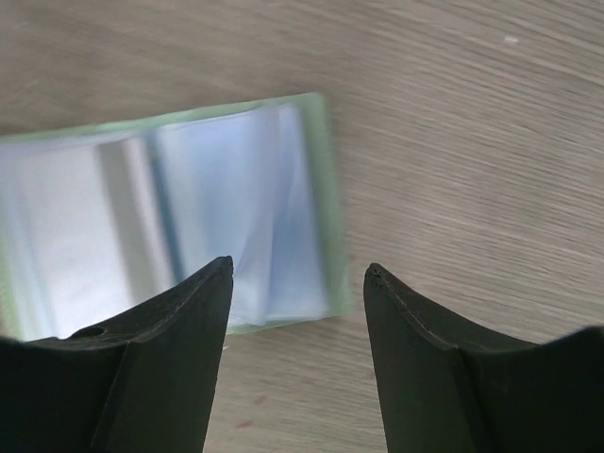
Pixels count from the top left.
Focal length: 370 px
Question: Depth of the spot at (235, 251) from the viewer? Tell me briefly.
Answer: Relative to the camera, the spot at (235, 251) sits at a depth of 17.3 centimeters.

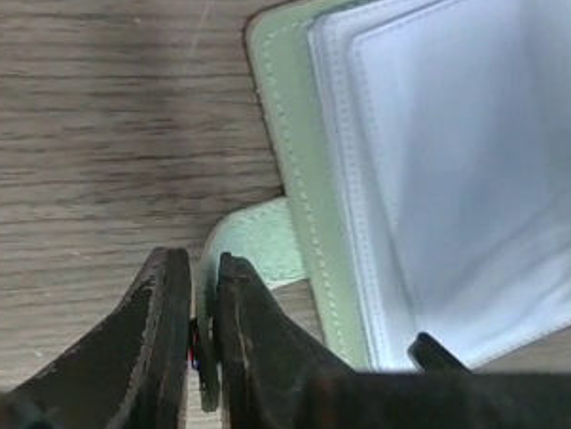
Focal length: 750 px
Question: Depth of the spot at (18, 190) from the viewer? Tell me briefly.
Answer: Relative to the camera, the spot at (18, 190) sits at a depth of 14.4 centimeters.

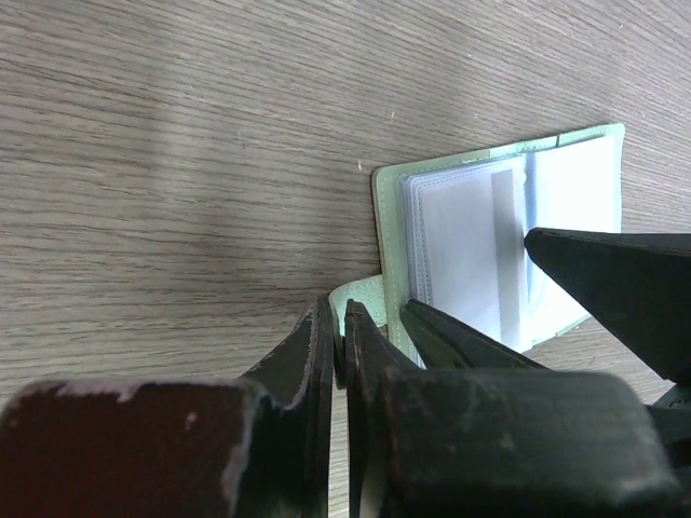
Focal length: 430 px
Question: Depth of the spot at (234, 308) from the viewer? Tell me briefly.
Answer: Relative to the camera, the spot at (234, 308) sits at a depth of 14.0 centimeters.

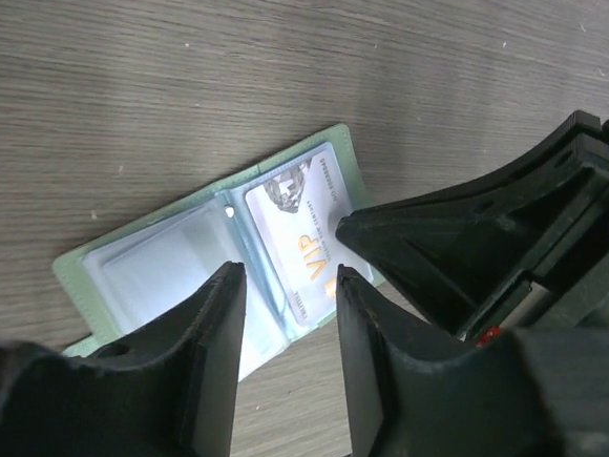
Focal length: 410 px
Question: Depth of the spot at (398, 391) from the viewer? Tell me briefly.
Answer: Relative to the camera, the spot at (398, 391) sits at a depth of 6.3 centimeters.

